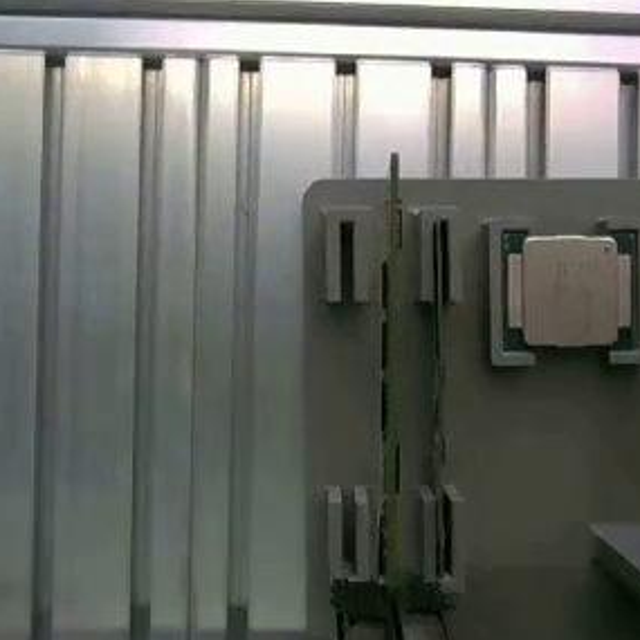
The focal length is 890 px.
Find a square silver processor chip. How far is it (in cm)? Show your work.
Location: (569, 270)
Endpoints: (571, 236), (571, 346)
Apparent size = 346 - 236 = 110 px
Physical size ≈ 4.3 cm
Distance from the camera = focal length × physical size / apparent size = 890 × 4.3 / 110 = 34.8 cm
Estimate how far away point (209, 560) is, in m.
0.358
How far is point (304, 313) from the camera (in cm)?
35.9
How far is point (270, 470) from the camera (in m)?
0.358
